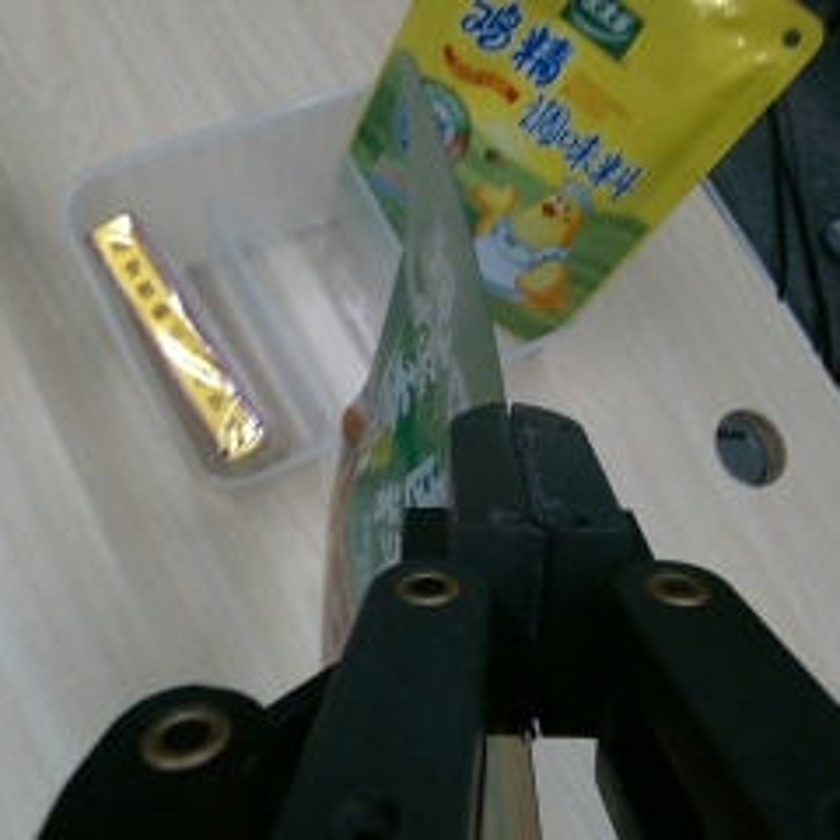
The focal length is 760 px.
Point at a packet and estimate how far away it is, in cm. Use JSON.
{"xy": [596, 96], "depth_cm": 32.2}
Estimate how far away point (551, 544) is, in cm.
8.2
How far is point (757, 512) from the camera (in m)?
0.449
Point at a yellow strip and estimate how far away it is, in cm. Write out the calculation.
Position in the image: (225, 411)
Opposite edges: (108, 221), (250, 454)
Apparent span = sqrt((250 - 108)**2 + (454 - 221)**2) = 273 px
Real span ~ 12.0 cm
Depth = focal length * real span / apparent span = 760 * 12.0 / 273 = 33.4 cm
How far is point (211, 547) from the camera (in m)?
0.371
